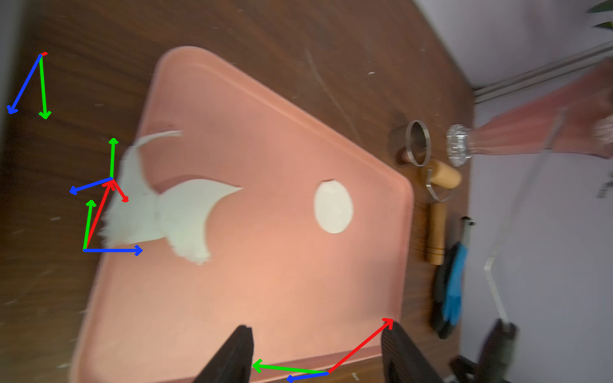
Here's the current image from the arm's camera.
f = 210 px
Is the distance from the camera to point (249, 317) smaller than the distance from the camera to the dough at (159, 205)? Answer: No
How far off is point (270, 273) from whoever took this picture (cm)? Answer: About 23.8 cm
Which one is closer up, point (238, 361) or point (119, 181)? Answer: Point (238, 361)
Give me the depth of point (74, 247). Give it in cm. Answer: About 14.8 cm
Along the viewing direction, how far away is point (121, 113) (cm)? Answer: About 16.3 cm
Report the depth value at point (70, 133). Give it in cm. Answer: About 14.7 cm
